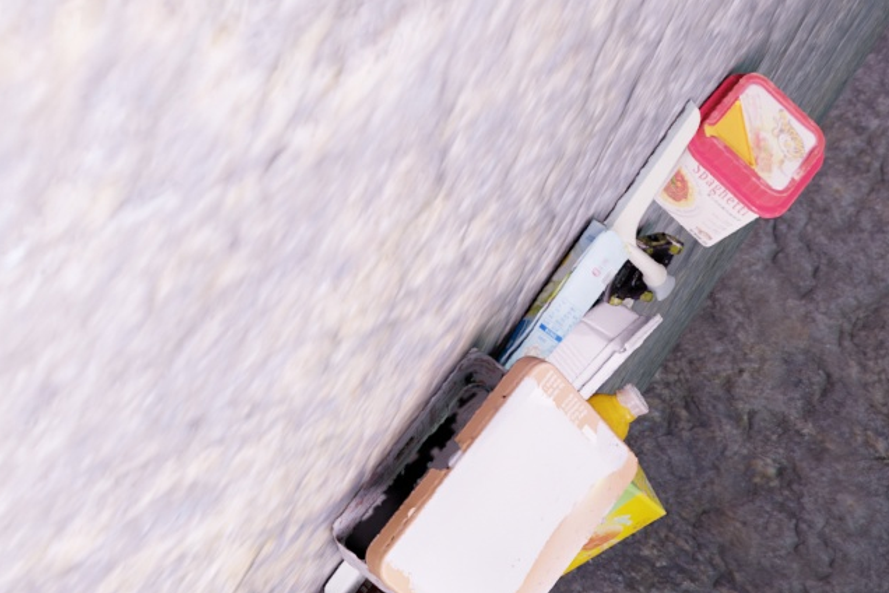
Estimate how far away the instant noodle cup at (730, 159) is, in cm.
117.4
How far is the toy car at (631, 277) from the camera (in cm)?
126.9
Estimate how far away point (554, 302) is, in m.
1.004
